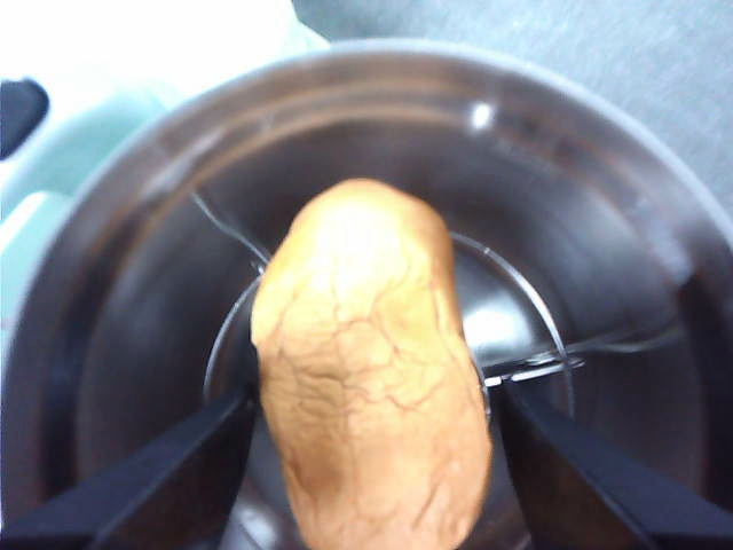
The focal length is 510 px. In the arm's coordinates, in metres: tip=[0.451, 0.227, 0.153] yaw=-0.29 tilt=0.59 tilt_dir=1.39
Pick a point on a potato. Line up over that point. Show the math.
Potato: at (373, 366)
Going straight down, the gripper lands at: (379, 397)
Gap right in the picture ≈ 0.000 m
Gap up in the picture ≈ 0.007 m
Picture right, in the arm's axes = (cos(yaw), sin(yaw)) = (cos(-0.29), sin(-0.29)) = (0.958, -0.286)
Picture up, in the arm's axes = (-sin(yaw), cos(yaw)) = (0.286, 0.958)
Move = gap right × picture right + gap up × picture up = 0.000 × (0.958, -0.286) + 0.007 × (0.286, 0.958) = (0.002, 0.007) m
New position = tip + move = (0.451, 0.227) + (0.002, 0.007) = (0.453, 0.234) m
Length of the move = √(0.002² + 0.007²) = 0.007 m
Lined up before the move (within 0.02 m)? 0.007 < 0.02, so yes
